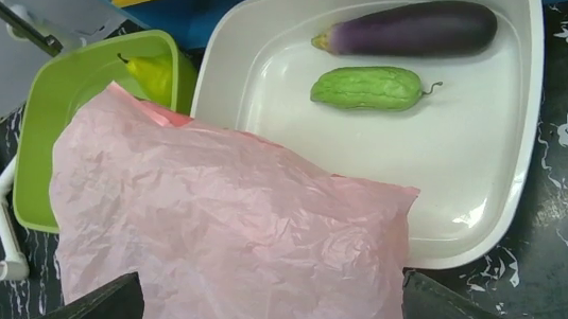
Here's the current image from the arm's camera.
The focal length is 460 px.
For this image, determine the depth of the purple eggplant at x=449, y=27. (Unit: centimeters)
42.5 cm
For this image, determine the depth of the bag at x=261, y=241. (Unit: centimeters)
30.8 cm
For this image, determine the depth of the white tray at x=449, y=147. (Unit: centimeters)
45.1 cm
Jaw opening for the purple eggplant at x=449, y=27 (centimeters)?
4.7 cm
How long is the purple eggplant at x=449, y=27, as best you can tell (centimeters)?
18.4 cm
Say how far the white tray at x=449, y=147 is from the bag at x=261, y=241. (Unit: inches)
9.7 in
